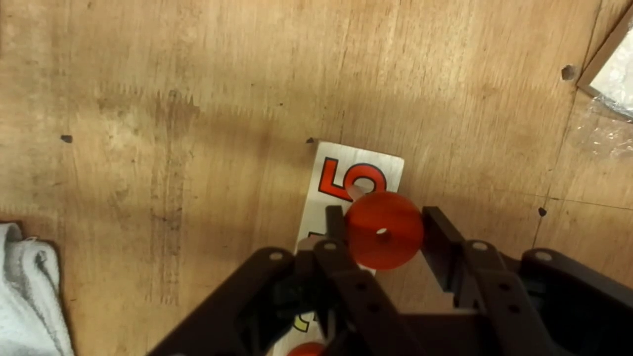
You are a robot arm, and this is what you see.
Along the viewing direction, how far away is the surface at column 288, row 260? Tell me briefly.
Close to 0.117 m.
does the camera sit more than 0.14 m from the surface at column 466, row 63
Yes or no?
yes
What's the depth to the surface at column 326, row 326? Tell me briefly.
Close to 0.112 m.
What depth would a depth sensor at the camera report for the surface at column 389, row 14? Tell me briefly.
I'd say 0.212 m.
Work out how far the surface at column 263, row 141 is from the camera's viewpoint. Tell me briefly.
Roughly 0.222 m from the viewpoint.
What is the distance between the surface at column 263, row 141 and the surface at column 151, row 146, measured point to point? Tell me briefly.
About 0.067 m apart.
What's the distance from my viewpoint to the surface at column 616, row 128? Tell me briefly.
Looks like 0.232 m.
